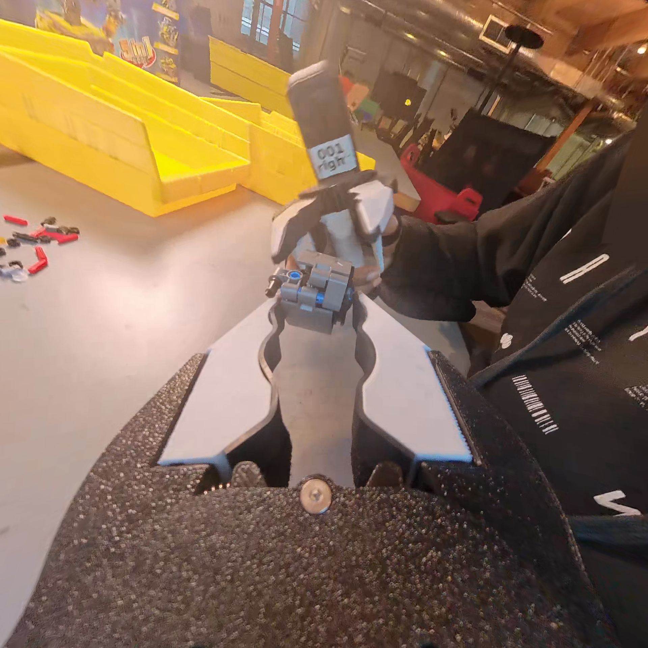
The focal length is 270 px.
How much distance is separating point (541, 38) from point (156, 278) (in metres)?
4.273

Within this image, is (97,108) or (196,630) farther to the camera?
(97,108)

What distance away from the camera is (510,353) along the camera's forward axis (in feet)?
0.789

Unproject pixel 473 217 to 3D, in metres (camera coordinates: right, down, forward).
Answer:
(0.586, -0.419, 1.066)

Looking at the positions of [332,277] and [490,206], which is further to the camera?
[490,206]

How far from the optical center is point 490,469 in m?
0.061

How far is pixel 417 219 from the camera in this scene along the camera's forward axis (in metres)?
0.346

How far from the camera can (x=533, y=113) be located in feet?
15.370

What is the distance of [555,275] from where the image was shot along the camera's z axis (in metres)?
0.244

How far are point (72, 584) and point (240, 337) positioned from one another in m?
0.069

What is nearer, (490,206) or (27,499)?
(27,499)

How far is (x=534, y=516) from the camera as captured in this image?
0.053 meters

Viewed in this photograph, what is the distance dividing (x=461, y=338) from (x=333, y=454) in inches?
10.66

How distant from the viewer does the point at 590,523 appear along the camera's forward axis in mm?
150

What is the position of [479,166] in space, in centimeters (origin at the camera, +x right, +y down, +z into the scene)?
(64.4, -65.1, 112.5)

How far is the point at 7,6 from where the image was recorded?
34.6cm

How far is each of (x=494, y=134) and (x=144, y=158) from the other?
1.368 meters

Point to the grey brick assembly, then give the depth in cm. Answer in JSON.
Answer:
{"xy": [313, 298], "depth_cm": 11.8}
